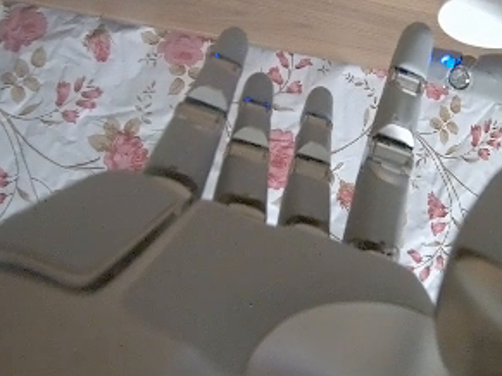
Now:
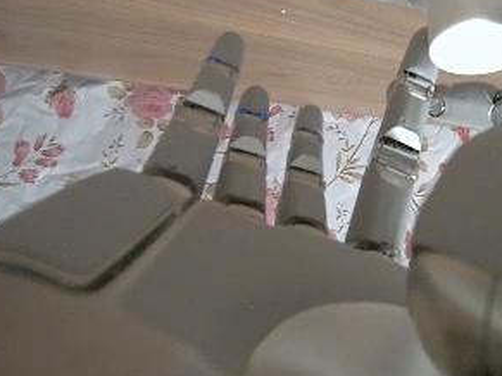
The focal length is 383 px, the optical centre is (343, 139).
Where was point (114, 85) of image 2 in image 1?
[147, 31]
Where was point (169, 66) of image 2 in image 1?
[198, 13]
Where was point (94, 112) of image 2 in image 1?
[129, 57]
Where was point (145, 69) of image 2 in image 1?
[175, 16]
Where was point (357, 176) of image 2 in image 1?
hidden
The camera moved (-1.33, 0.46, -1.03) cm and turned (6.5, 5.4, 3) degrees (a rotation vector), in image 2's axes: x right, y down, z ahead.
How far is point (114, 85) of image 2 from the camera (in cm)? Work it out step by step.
Same point in image 1: (147, 31)
Lens distortion: small, but non-square pixels can throw off triangulation
Depth by eye ≈ 53.1 cm
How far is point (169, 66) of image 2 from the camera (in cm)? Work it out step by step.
Same point in image 1: (198, 13)
Lens distortion: small, but non-square pixels can throw off triangulation
Depth by eye ≈ 47.5 cm
